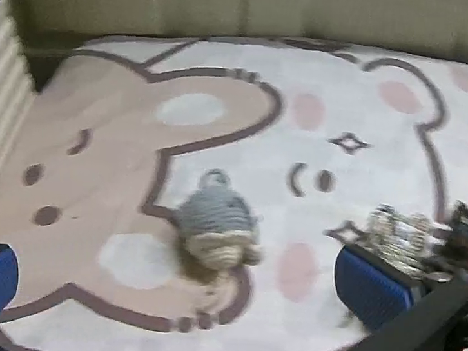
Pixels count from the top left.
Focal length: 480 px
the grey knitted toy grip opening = 5.3 cm
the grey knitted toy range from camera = 32.5 cm
